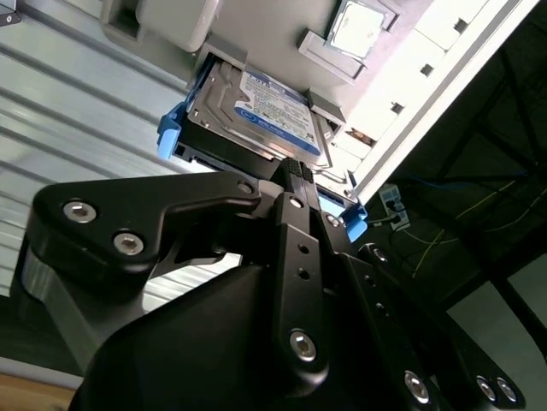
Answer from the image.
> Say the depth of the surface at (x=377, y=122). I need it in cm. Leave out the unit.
32.2
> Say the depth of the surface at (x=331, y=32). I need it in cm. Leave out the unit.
26.0
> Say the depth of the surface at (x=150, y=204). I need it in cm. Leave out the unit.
8.4
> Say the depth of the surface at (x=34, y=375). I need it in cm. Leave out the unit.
89.3
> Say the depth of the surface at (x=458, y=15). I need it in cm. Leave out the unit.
27.1
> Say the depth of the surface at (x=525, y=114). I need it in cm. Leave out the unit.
97.3
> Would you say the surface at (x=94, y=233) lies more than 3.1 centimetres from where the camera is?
Yes
